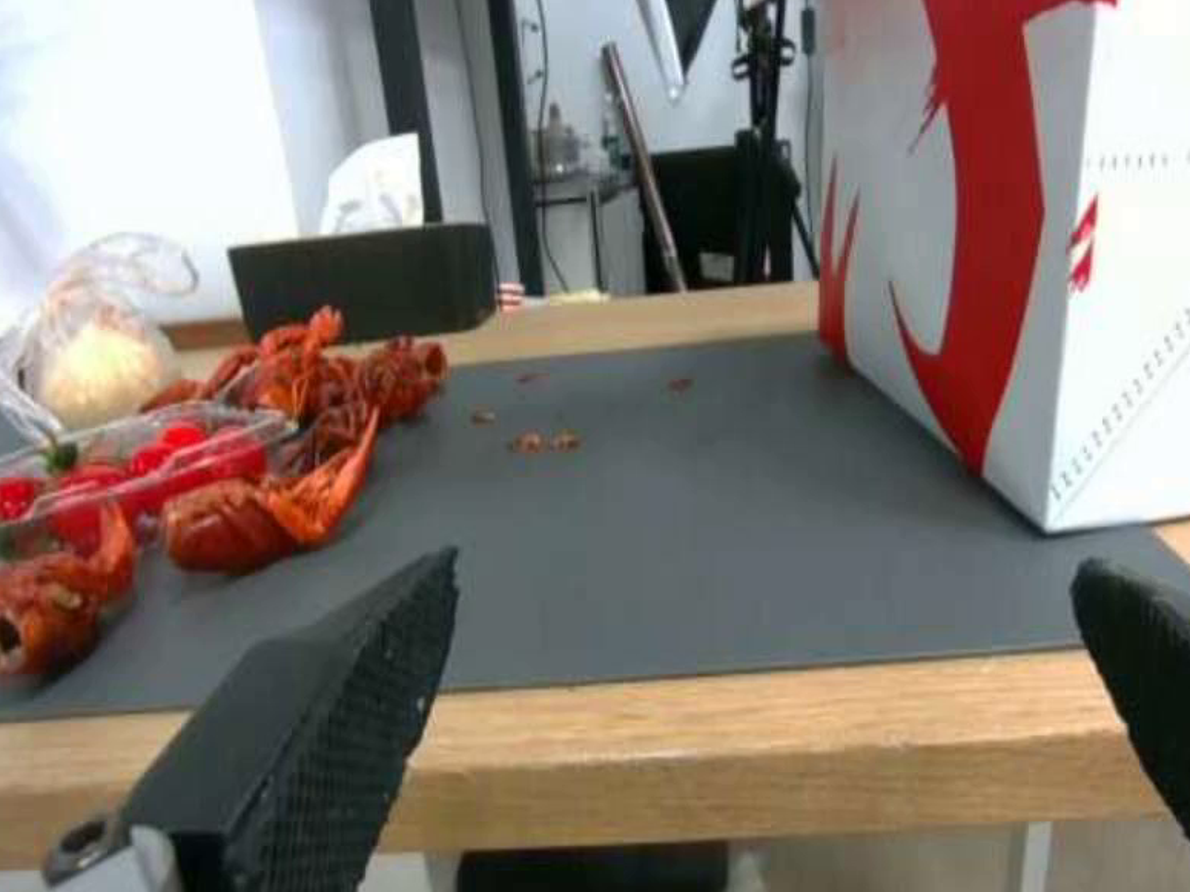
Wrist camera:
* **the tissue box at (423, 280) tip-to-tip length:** 24.5 cm
